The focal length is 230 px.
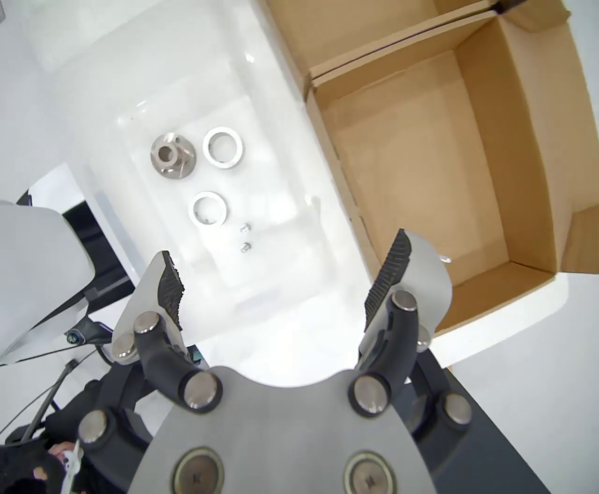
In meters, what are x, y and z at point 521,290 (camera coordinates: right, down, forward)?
(0.296, 0.063, 0.260)

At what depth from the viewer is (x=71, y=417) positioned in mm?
646

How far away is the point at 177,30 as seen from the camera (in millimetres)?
255

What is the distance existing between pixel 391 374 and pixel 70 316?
480 millimetres

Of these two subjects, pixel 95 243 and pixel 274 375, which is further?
pixel 95 243

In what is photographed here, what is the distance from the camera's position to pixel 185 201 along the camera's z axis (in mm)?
302

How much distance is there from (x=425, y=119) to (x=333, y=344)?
1.118 feet

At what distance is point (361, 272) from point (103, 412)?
11.99 inches

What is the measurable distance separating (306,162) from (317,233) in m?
0.095

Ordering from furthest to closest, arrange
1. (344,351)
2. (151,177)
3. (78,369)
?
(78,369)
(344,351)
(151,177)

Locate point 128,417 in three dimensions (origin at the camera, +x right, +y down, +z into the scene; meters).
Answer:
(-0.049, 0.055, 0.067)

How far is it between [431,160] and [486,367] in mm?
1543

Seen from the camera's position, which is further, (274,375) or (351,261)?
(274,375)

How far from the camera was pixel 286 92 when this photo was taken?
0.272m

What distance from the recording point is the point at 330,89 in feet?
0.758

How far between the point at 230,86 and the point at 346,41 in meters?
0.150

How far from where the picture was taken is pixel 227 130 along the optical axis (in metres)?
0.267

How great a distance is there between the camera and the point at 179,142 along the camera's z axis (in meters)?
0.273

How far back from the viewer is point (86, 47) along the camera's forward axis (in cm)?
26.0

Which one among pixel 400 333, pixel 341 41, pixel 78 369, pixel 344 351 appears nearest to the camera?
pixel 400 333

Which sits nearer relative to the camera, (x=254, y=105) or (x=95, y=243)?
(x=254, y=105)

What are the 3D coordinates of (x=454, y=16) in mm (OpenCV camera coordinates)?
(165, -220, 194)

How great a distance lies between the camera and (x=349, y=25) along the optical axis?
0.826 ft
